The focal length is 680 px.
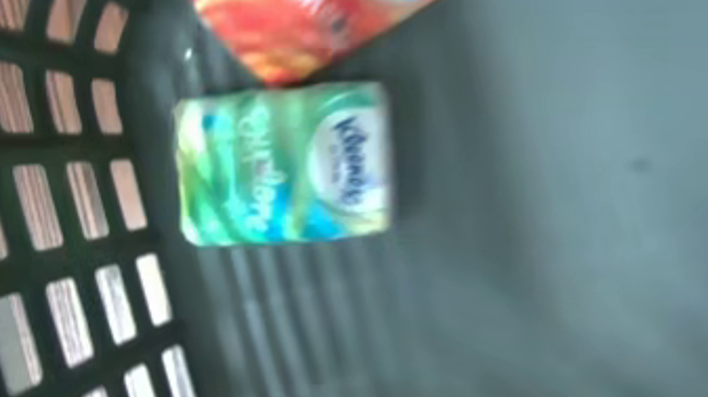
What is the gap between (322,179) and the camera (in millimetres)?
231

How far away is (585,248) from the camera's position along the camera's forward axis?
0.813ft

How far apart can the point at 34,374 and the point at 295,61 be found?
0.127 meters

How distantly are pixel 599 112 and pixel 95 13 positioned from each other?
0.178m

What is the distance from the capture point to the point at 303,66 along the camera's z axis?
24.4 centimetres

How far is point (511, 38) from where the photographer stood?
0.248 metres

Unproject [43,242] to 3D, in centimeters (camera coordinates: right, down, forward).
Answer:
(-9.0, 1.3, 20.4)

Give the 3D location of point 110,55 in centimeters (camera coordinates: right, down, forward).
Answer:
(-8.5, -5.0, 25.0)

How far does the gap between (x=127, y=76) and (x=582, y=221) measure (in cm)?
17.6

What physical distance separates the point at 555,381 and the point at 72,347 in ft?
0.549

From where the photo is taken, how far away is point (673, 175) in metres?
0.241

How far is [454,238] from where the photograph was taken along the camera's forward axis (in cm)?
25.6

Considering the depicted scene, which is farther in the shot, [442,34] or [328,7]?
[442,34]

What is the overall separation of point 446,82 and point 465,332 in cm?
9.4

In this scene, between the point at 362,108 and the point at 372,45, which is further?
the point at 372,45

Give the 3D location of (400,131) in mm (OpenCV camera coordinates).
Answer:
(18, -25, 257)

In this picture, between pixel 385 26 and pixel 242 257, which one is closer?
pixel 385 26

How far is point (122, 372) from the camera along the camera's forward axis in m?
0.223

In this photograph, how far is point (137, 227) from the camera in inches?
9.83

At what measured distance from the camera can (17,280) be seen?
19.2 cm

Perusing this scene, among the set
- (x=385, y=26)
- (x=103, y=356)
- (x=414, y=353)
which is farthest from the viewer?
(x=414, y=353)

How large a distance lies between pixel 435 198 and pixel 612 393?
9.9 centimetres

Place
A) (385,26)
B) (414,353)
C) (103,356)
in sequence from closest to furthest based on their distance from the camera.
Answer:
1. (103,356)
2. (385,26)
3. (414,353)
